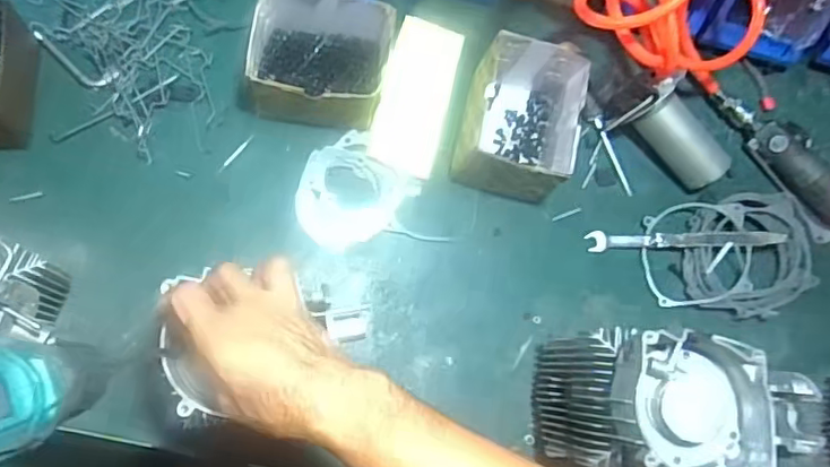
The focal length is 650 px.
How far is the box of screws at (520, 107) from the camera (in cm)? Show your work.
Edges: (541, 40), (505, 196)
Physical span ≈ 17.6 cm
Span in pixels = sqrt((541 - 505)^2 + (196 - 40)^2) = 160 px
Distance from the camera = focal length * physical span / span in pixels = 650 * 17.6 / 160 = 71.5 cm
